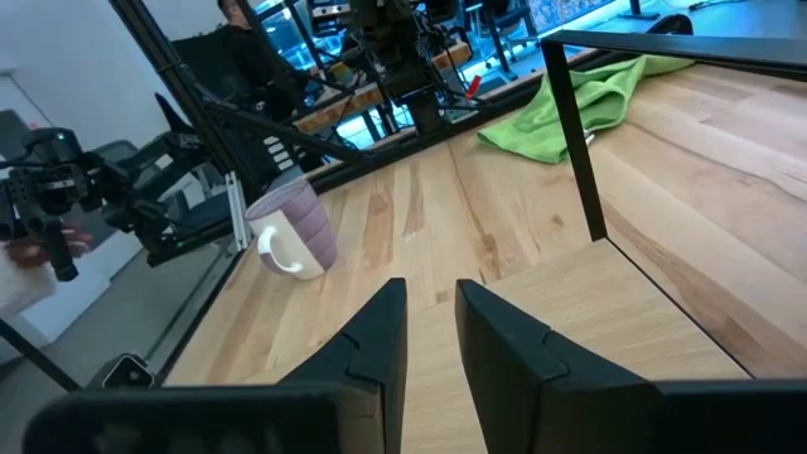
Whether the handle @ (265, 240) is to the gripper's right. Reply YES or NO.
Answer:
NO
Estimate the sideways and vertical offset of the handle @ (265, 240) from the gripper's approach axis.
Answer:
157 mm left, 114 mm down
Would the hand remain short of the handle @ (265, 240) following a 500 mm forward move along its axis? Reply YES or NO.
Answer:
NO
